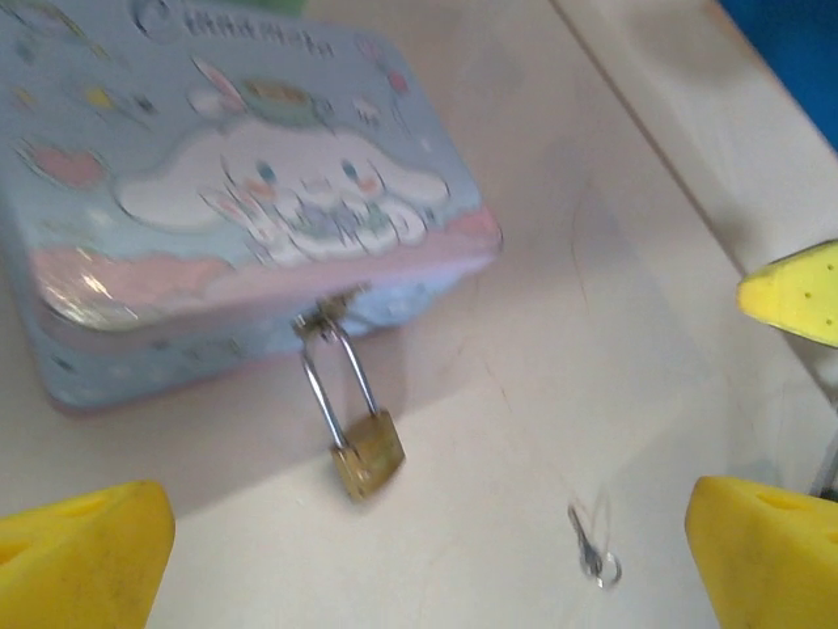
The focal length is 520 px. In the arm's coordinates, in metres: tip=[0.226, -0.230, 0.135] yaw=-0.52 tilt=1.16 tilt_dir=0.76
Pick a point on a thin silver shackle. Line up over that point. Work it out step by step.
Thin silver shackle: pixel (322, 397)
Where the gripper would land: (241, 581)
Gap right in the image ~ 0.010 m
Gap up in the image ~ 0.060 m
Image right, in the arm's axes = (cos(yaw), sin(yaw)) = (cos(-0.52), sin(-0.52)) = (0.868, -0.497)
Image up, in the arm's axes = (-sin(yaw), cos(yaw)) = (0.497, 0.868)
Move = gap right * image right + gap up * image up = 0.010 * (0.868, -0.497) + 0.060 * (0.497, 0.868) = (0.038, 0.047) m
Goal = tip + move = (0.226, -0.230) + (0.038, 0.047) = (0.264, -0.183) m
Length of the move = sqrt(0.038**2 + 0.047**2) = 0.060 m
Lined up before moving (within 0.02 m)? 0.060 >= 0.02, so no
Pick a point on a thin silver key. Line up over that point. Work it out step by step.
Thin silver key: pixel (592, 547)
Where the gripper would land: (241, 581)
Gap right in the image ~ 0.182 m
Gap up in the image ~ 0.029 m
Image right, in the arm's axes = (cos(yaw), sin(yaw)) = (cos(-0.52), sin(-0.52)) = (0.868, -0.497)
Image up, in the arm's axes = (-sin(yaw), cos(yaw)) = (0.497, 0.868)
Move = gap right * image right + gap up * image up = 0.182 * (0.868, -0.497) + 0.029 * (0.497, 0.868) = (0.172, -0.065) m
Goal = tip + move = (0.226, -0.230) + (0.172, -0.065) = (0.398, -0.295) m
Length of the move = sqrt(0.172**2 + (-0.065)**2) = 0.184 m
Lined up before moving (within 0.02 m)? 0.184 >= 0.02, so no
